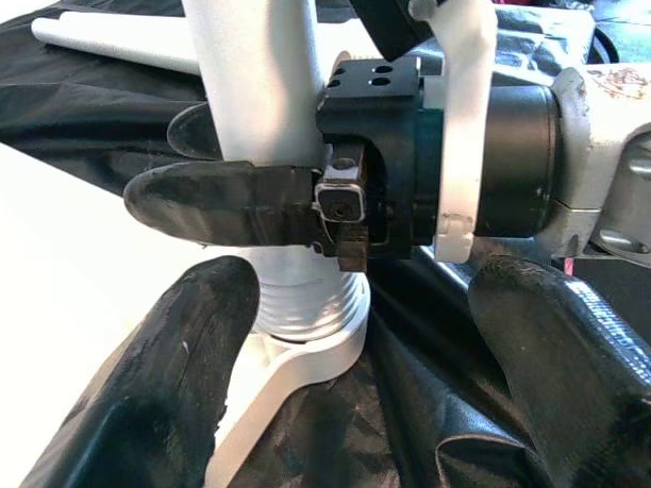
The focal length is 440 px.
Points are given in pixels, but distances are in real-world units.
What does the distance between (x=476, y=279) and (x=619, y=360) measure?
4.4 centimetres

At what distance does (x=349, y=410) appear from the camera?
18.2cm

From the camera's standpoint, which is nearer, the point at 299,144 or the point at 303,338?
the point at 299,144

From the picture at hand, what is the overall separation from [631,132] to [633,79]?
0.02 meters

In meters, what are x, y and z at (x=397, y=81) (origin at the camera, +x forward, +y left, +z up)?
(0.116, -0.020, 0.044)

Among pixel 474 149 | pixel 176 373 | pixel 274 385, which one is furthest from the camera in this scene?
pixel 274 385

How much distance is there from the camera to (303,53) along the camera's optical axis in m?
0.12

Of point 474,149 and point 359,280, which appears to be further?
point 359,280

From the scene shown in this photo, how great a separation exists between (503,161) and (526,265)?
3.6 centimetres

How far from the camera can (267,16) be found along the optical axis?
0.11m

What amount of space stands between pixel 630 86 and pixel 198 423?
0.392 feet

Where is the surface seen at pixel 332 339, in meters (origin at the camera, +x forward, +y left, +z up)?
(0.177, -0.003, -0.039)

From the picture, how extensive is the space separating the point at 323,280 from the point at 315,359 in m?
0.04

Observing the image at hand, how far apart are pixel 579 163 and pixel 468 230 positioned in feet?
0.10

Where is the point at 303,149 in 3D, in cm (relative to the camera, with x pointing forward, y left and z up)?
(12.4, 0.6, 2.7)

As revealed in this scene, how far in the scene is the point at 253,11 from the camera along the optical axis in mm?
107

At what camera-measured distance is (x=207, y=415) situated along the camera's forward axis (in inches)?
2.88

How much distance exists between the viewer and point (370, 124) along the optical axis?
11.1 centimetres

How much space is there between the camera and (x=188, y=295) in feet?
0.25

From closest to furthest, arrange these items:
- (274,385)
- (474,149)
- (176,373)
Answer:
(176,373) → (474,149) → (274,385)

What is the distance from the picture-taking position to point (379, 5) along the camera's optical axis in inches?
3.74

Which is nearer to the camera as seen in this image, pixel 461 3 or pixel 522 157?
pixel 461 3

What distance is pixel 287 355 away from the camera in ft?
0.57
